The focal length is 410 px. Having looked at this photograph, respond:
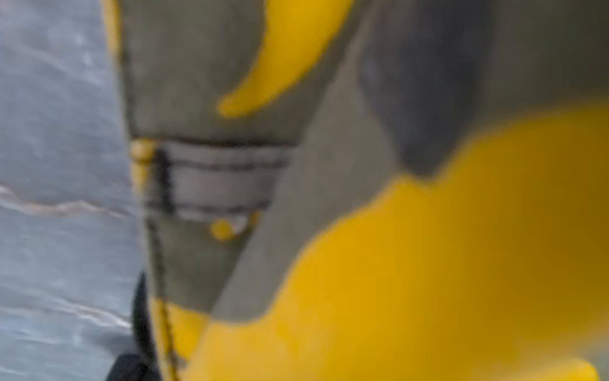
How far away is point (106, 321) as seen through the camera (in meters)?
0.101

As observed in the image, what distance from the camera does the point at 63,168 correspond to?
0.078m

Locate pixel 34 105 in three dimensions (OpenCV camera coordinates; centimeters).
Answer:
(-4.0, -1.2, 7.2)

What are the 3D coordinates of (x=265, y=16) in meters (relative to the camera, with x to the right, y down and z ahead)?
(-0.005, -0.022, 0.057)

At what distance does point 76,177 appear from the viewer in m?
0.079

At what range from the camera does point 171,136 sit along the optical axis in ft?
0.218

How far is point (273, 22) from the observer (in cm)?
5.7

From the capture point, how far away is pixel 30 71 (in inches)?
2.69

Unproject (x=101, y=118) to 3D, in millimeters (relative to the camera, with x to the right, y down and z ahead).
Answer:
(-31, -11, 72)

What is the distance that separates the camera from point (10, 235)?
88mm

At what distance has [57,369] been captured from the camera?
112 mm

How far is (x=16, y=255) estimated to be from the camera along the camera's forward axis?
90 mm
